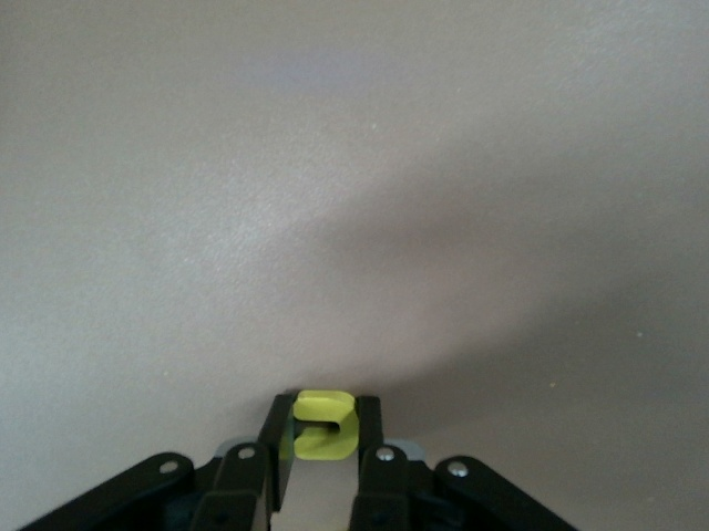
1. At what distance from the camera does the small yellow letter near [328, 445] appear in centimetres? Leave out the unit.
15.2
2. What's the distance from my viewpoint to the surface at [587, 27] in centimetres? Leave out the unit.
14.0
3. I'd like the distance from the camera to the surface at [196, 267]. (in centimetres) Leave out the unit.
15.9
